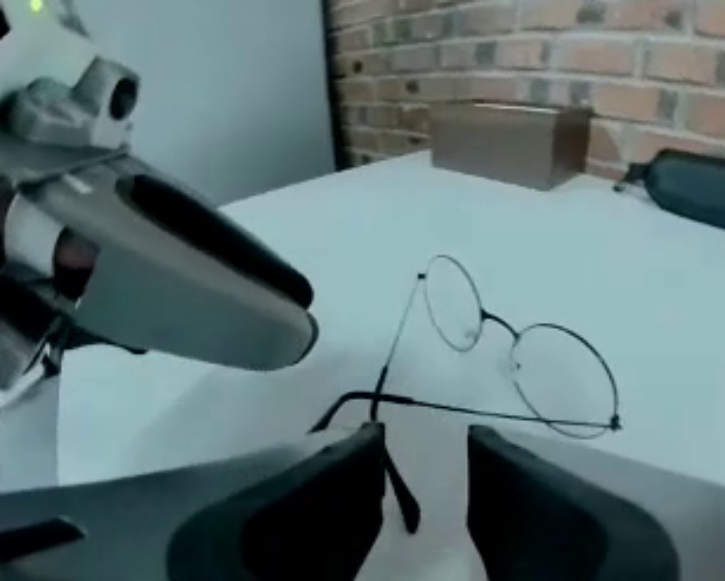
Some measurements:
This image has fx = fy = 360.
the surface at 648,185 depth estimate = 11.7 inches.
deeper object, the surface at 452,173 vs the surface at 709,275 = The surface at 452,173.
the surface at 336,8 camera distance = 27.6 inches.
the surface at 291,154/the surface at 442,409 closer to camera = The surface at 442,409.
